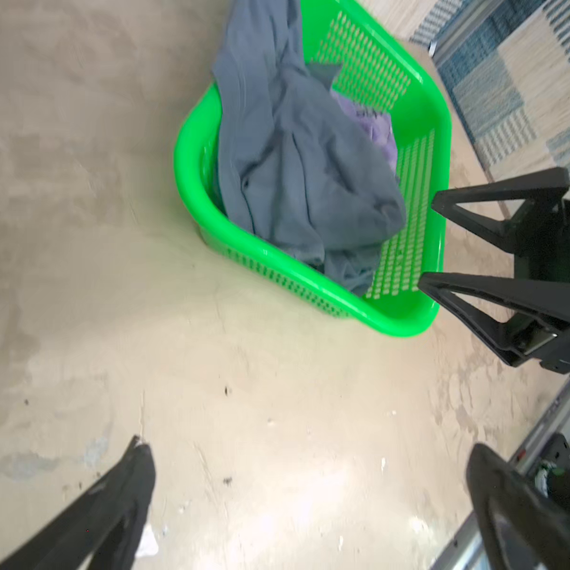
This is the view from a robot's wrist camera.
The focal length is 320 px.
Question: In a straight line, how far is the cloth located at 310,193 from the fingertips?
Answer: roughly 0.247 meters

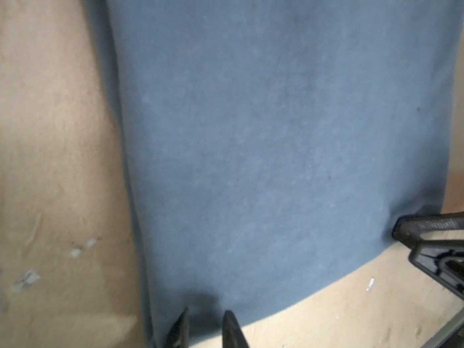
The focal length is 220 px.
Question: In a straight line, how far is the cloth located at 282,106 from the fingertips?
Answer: roughly 0.089 meters

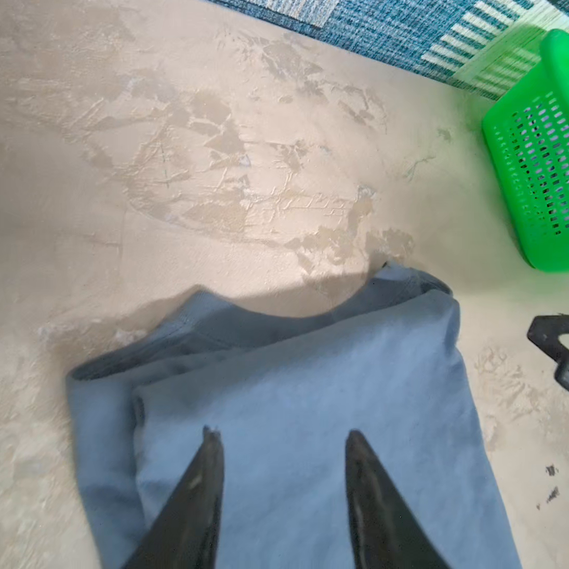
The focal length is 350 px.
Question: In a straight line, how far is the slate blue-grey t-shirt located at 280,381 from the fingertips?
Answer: roughly 0.079 meters

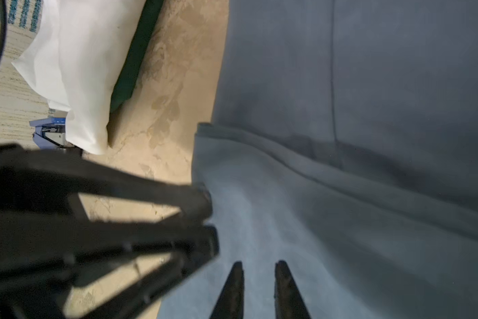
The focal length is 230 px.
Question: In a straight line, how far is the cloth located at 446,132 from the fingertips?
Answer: roughly 0.101 meters

